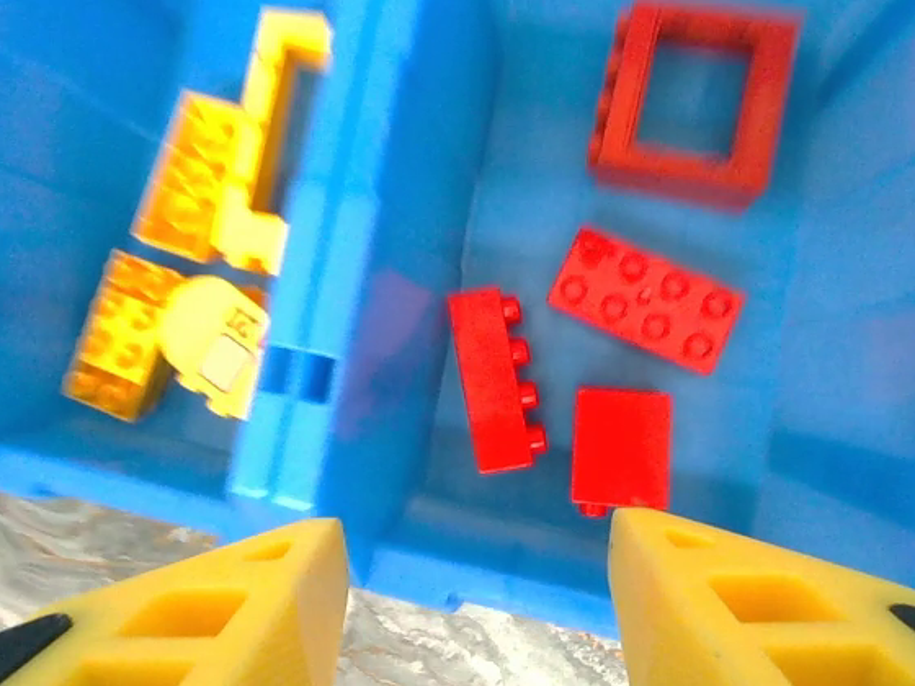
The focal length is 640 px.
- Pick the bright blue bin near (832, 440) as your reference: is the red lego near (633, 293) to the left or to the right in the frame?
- left
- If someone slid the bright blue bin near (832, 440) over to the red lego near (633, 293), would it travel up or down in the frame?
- up
